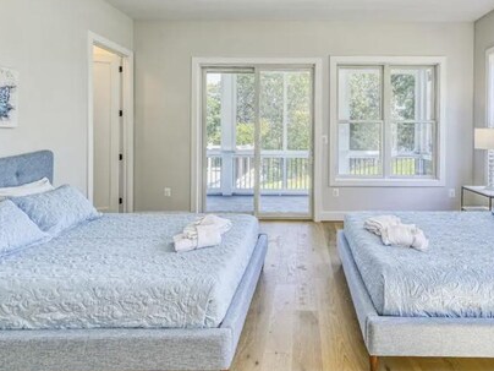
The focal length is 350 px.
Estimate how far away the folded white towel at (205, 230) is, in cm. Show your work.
Endpoints: (172, 237), (231, 226)
Real span ≈ 38.0 cm
Apparent span = √((231 − 172)² + (237 − 226)²) = 60 px
Depth = focal length × real span ÷ apparent span = 350 × 38.0 ÷ 60 = 221.7 cm
